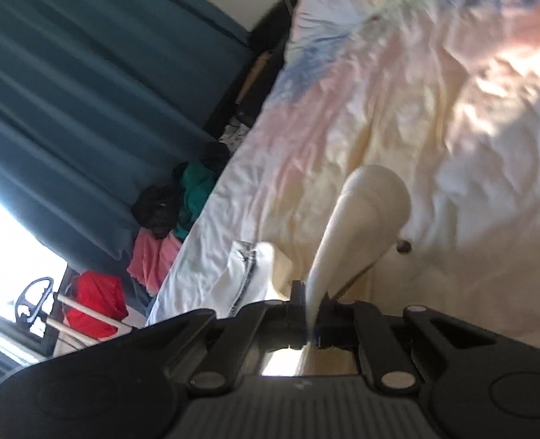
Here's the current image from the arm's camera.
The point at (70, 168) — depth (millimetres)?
1320 millimetres
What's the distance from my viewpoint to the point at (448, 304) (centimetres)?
20.6 centimetres
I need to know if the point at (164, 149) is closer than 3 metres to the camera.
yes
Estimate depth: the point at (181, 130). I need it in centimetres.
146.6 centimetres
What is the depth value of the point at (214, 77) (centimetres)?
147.4 centimetres
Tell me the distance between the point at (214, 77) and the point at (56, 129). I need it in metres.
0.817 metres
